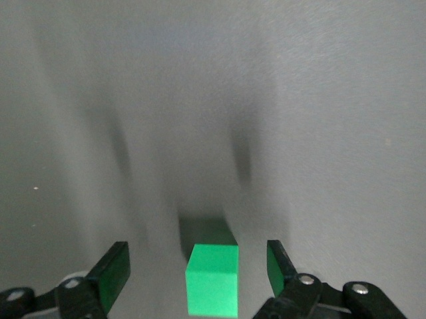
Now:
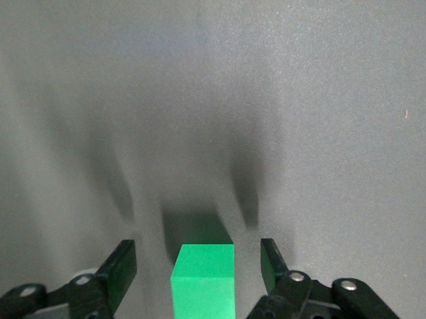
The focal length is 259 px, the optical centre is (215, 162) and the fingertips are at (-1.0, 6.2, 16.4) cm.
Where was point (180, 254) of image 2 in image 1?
[192, 252]
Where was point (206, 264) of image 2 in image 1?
[214, 262]
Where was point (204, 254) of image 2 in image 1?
[213, 253]
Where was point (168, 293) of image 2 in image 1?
[183, 284]
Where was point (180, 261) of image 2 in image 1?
[192, 258]
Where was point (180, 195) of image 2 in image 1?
[194, 203]
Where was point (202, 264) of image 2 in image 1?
[211, 261]
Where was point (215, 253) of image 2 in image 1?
[222, 252]
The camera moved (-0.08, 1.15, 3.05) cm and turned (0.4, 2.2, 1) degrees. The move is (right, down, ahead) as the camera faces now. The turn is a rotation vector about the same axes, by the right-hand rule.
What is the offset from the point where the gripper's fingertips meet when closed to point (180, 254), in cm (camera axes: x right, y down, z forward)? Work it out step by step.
In image 1: (192, 252)
Lens distortion: small
Without the rotation = (192, 252) rotated by (-0.4, -2.2, -1) degrees = (183, 255)
Disparity in x = 183 - 180 = 3 px, too small to triangulate
Estimated depth: about 15.9 cm
Right of the camera = (x - centre x) * depth / focal length = (180 - 215) * 15.9 / 259 = -2.1 cm
Down from the camera = (y - centre y) * depth / focal length = (254 - 162) * 15.9 / 259 = 5.6 cm
From the fingertips = (right, down, depth) - fingertips = (-2.1, 5.6, 15.9) - (-1.0, 6.2, 16.4) = (-1.1, -0.6, -0.5) cm
Between the fingers? yes
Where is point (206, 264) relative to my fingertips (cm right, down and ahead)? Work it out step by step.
In image 1: (214, 262)
Lens distortion: small
Without the rotation = (214, 262) rotated by (-0.4, -2.2, -1) degrees = (206, 264)
Disparity in x = 206 - 206 = 0 px, too small to triangulate
Estimated depth: about 14.8 cm
Right of the camera = (x - centre x) * depth / focal length = (206 - 215) * 14.8 / 259 = -0.5 cm
Down from the camera = (y - centre y) * depth / focal length = (264 - 162) * 14.8 / 259 = 5.8 cm
From the fingertips = (right, down, depth) - fingertips = (-0.5, 5.8, 14.8) - (-1.0, 6.2, 16.4) = (0.5, -0.4, -1.6) cm
Between the fingers? yes
